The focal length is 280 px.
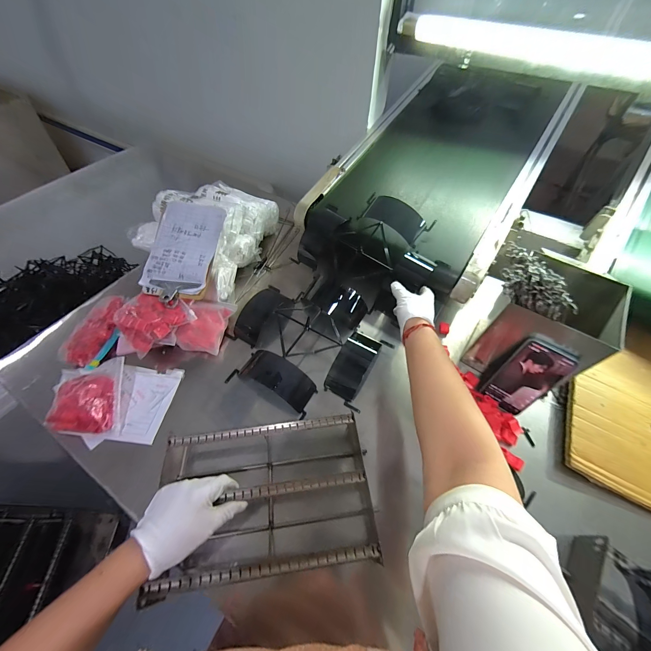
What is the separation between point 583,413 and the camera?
1.671ft

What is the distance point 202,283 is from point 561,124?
3.410 ft

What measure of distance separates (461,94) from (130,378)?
1176mm

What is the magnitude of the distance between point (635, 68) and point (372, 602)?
1103 millimetres

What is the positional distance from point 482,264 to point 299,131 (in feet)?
5.150

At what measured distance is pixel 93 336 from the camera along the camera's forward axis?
0.577 m

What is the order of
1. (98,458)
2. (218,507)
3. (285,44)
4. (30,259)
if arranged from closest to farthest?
(218,507), (98,458), (30,259), (285,44)

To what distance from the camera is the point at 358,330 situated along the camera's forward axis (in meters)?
0.645

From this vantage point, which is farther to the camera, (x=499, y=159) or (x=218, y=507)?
(x=499, y=159)

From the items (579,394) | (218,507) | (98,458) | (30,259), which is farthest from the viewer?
(30,259)

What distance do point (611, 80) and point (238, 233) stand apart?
0.834 meters

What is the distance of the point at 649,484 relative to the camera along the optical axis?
0.457 metres

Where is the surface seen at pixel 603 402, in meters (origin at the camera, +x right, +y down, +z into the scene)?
(0.528, 0.146, 0.524)

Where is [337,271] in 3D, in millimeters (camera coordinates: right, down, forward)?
(28, -123, 631)

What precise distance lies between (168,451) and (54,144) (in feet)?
8.692

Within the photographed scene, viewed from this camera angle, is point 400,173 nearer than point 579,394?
No

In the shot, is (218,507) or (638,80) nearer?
(218,507)

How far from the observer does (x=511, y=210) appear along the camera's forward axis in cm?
64.8

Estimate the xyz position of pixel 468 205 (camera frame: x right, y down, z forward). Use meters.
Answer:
(0.352, -0.294, 0.678)

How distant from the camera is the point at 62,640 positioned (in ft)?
0.886

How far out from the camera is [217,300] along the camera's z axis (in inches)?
25.68

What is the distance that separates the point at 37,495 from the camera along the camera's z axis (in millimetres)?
794

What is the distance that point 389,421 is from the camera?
0.664 metres
